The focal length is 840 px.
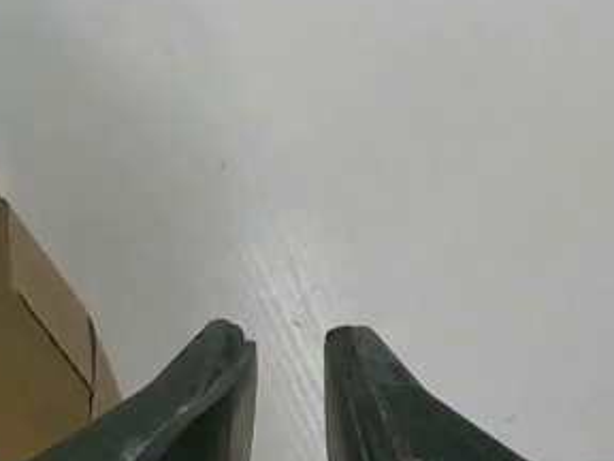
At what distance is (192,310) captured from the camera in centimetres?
44.2

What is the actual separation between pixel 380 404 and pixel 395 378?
0.036ft

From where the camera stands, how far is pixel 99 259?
45.8cm

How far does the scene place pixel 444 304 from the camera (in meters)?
0.435

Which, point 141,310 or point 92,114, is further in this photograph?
point 92,114

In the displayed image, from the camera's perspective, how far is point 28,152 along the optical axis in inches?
19.39

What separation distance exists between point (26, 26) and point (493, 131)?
30.1 cm

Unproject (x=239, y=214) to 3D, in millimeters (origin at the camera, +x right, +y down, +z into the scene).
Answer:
(-37, -9, 465)

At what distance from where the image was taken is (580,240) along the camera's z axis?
1.465ft

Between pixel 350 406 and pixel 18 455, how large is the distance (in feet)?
1.147

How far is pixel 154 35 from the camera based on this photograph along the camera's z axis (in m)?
0.526

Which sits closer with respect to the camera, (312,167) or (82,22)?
(312,167)

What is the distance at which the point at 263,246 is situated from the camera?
456mm

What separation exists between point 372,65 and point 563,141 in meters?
0.121

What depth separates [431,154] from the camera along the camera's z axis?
1.558 ft

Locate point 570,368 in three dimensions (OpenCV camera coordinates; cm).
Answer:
(13.1, 6.9, 41.6)

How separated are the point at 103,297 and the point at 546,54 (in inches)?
11.58

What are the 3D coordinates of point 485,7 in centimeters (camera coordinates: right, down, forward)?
(11.0, -13.8, 52.0)

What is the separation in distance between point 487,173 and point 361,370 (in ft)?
1.211

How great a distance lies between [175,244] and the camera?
0.459 metres
